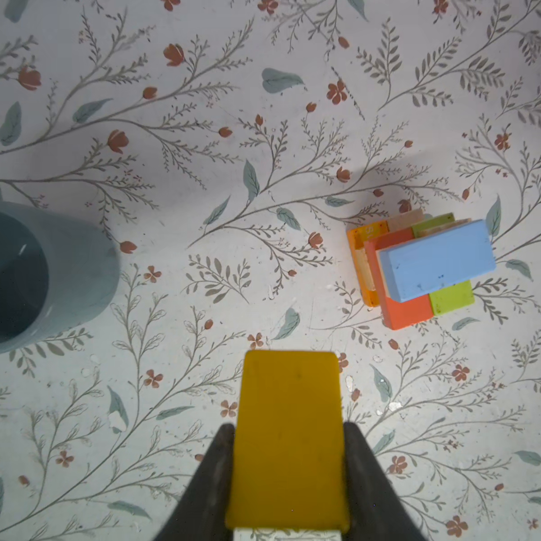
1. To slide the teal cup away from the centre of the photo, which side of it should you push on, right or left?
Right
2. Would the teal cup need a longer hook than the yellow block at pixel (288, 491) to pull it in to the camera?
Yes
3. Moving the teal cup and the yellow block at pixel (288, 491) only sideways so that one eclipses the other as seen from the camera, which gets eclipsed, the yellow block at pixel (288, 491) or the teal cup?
The teal cup
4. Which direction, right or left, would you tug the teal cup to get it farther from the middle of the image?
Left
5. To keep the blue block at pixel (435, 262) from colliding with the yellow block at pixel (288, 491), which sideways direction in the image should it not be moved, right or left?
Left
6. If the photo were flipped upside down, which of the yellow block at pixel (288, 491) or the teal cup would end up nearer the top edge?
The yellow block
